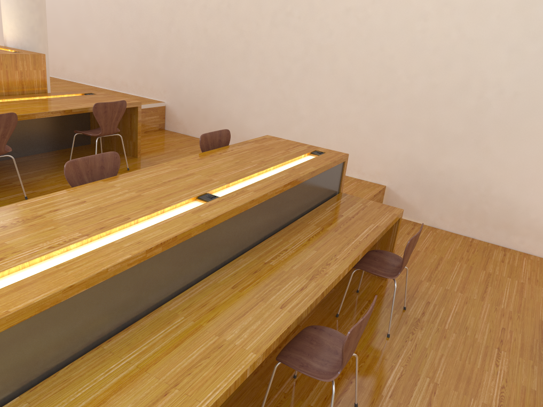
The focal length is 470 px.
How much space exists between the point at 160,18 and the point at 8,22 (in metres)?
1.82

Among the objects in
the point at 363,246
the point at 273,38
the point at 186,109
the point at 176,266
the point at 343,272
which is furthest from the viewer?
the point at 186,109

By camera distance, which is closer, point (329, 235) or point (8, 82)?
point (329, 235)

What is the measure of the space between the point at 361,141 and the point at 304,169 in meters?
2.15

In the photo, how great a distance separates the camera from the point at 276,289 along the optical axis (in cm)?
232

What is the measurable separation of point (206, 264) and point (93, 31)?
5604 mm

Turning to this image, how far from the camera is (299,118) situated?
547cm

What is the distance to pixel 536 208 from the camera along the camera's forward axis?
14.7 feet

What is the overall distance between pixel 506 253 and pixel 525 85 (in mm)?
1577

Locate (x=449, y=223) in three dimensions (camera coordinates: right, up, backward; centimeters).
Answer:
(185, -21, -493)

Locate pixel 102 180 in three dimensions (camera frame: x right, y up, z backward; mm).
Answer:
(-926, 129, -2592)

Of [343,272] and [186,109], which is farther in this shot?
[186,109]

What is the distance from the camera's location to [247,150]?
3.54 m

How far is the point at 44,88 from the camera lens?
15.7 feet

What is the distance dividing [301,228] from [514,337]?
5.44 ft

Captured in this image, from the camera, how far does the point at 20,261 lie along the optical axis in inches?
67.2

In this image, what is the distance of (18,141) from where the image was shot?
4652 mm

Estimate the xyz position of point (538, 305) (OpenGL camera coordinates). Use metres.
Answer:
(2.07, -0.80, -3.67)

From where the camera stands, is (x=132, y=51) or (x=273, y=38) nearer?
(x=273, y=38)

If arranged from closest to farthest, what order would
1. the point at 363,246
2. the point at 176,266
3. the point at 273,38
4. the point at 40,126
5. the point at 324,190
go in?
the point at 176,266
the point at 363,246
the point at 324,190
the point at 40,126
the point at 273,38

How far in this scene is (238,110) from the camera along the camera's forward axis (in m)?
5.85

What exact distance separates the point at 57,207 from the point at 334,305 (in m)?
1.99

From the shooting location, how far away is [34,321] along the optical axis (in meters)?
1.52
